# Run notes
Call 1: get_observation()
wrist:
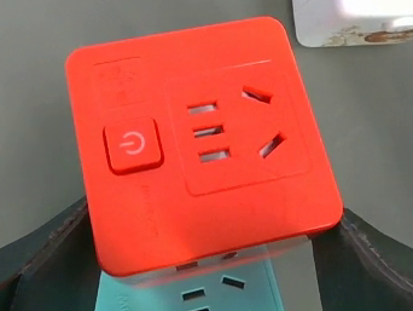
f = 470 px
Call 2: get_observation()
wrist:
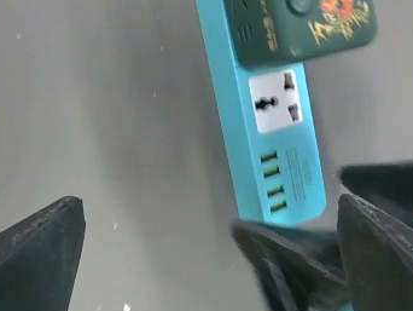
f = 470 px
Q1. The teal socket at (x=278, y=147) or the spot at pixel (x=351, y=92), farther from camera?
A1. The spot at pixel (x=351, y=92)

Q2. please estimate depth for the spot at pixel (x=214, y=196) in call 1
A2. Around 11.1 cm

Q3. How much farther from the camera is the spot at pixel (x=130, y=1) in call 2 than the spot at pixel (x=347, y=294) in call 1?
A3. 16.2 cm

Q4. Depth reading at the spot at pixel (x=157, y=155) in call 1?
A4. Around 11.0 cm

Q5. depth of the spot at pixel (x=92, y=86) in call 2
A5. Around 26.6 cm

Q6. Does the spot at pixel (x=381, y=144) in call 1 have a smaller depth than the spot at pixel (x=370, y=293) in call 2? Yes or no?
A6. No

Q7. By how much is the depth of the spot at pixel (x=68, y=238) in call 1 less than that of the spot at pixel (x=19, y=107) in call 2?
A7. 14.1 cm

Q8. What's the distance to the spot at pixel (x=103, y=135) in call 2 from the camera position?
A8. Around 27.0 cm

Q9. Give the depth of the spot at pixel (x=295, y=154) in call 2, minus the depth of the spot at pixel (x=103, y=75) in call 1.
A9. 17.7 cm

